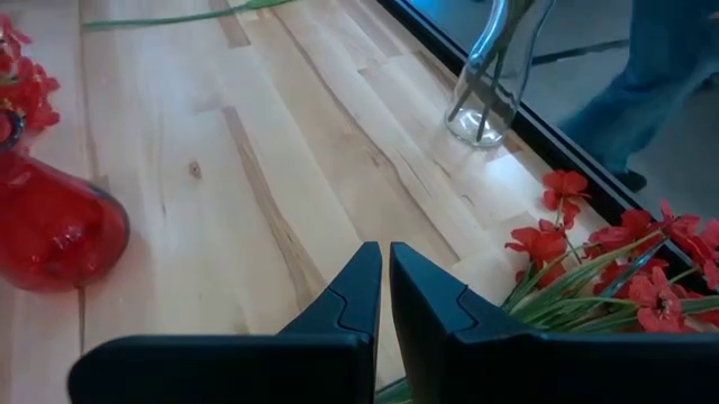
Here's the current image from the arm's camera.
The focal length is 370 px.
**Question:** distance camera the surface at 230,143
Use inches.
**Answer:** The camera is 12.1 in from the surface at 230,143.

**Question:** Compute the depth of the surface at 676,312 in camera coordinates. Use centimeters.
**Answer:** 19.7 cm.

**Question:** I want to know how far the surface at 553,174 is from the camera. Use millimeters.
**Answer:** It's about 295 mm away.

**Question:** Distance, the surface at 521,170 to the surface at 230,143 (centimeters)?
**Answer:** It's about 24.9 cm.

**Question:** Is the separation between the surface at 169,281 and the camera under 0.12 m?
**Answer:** no

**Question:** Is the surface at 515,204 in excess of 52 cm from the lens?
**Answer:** no

